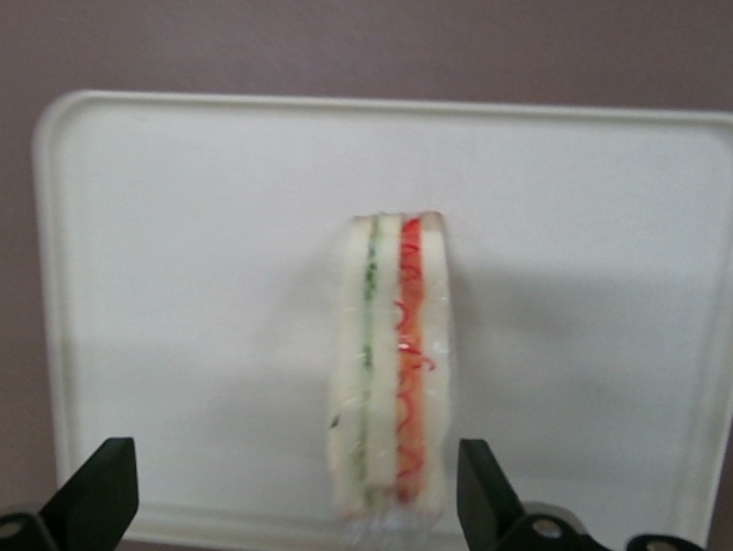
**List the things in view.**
A wrapped sandwich-like item, a white tray, a brownish surface and two black gripper fingers are in view.

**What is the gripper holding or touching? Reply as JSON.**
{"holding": null, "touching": null}

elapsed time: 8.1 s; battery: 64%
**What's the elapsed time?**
The elapsed time is 8.1 s.

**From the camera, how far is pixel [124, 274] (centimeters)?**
31.0

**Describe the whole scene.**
A pale, rounded-corner tray lies on a plain brownish surface, seen from above. Something that looks like a layered white-bread sandwich in clear wrap, with a green filling and a red-orange one, rests on it. Two black gripper fingers reach in from the bottom edge, open and empty.

